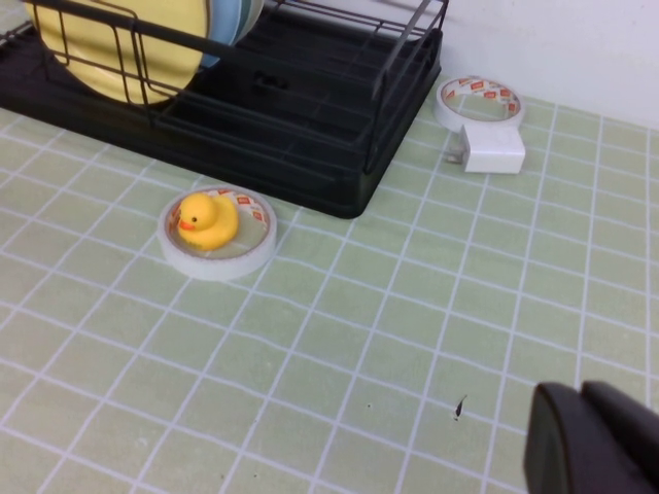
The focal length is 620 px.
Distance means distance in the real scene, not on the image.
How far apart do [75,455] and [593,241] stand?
0.450m

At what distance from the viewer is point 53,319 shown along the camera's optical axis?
0.450 meters

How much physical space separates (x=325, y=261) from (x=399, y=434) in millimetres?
159

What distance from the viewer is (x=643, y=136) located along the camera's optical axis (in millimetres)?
687

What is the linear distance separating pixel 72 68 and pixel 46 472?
0.377m

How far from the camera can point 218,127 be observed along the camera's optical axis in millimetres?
589

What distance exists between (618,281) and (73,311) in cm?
43.5

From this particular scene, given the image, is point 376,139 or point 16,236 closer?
point 16,236

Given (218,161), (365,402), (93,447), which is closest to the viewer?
(93,447)

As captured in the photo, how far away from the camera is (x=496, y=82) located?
27.84 inches

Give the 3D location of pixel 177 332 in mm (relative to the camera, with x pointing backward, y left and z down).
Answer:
(-452, 108, 52)

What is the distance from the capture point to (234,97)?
0.631m

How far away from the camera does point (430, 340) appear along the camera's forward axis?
46.8 centimetres

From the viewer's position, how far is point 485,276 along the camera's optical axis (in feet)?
1.702

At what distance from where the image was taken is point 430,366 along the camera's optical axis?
0.452 meters

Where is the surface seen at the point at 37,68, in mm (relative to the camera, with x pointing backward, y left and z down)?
(-620, 285, -190)

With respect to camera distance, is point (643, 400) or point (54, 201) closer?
point (643, 400)

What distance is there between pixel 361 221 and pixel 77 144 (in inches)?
10.85

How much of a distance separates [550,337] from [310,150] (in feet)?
0.865

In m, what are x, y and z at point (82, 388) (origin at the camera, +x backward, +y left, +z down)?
(-0.415, 0.161, 0.084)

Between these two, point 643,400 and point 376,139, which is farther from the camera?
point 376,139

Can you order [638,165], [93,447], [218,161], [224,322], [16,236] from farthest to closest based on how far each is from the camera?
[638,165], [218,161], [16,236], [224,322], [93,447]

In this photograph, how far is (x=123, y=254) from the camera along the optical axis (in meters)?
0.499
